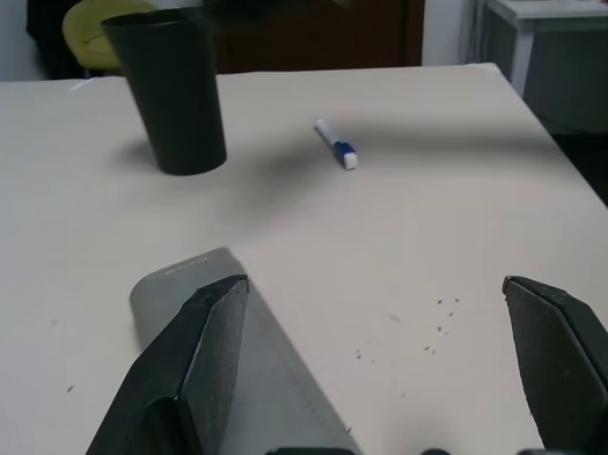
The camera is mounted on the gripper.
the black cup width (real) - 3 inches
the black cup end-to-end length - 6 inches
distance camera to the blue-and-white pen - 16 inches
